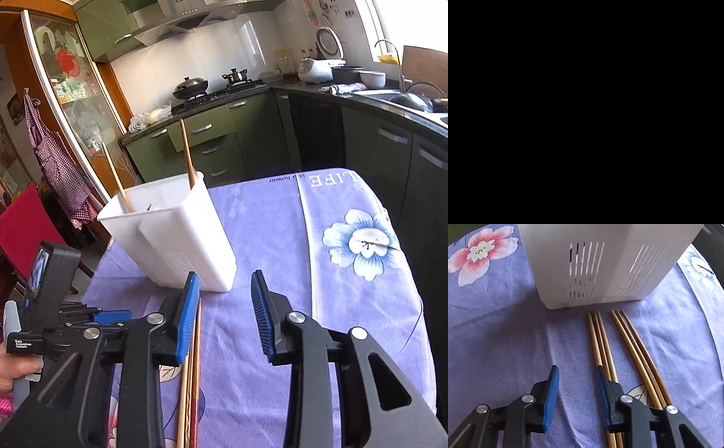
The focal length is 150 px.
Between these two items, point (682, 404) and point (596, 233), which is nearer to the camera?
point (596, 233)

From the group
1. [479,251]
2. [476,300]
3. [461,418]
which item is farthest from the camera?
[479,251]

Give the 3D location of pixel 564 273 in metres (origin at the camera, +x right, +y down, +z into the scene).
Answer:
(-0.017, -0.050, 0.114)

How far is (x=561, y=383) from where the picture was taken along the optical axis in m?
0.149

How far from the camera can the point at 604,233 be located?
0.080 meters

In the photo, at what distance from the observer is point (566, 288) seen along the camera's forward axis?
136 mm

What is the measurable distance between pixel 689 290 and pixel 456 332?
369 mm

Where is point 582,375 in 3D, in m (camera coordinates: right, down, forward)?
(-0.004, 0.041, 0.155)

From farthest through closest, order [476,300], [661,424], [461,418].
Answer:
[476,300]
[461,418]
[661,424]

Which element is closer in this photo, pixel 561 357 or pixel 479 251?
pixel 561 357

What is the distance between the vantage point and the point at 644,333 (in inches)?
7.01

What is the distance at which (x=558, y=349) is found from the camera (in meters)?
0.160

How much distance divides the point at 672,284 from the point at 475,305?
0.301 m

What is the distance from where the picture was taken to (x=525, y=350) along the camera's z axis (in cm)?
15.6

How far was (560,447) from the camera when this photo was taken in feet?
0.419

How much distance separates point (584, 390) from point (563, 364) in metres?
0.035

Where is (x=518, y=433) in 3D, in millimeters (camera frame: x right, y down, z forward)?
(-29, 44, 53)

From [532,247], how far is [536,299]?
0.330 feet

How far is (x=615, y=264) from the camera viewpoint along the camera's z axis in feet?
0.372

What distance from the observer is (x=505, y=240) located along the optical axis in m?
0.212

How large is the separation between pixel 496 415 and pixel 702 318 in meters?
0.288

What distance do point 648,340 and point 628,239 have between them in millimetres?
123

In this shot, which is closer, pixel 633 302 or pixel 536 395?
pixel 536 395
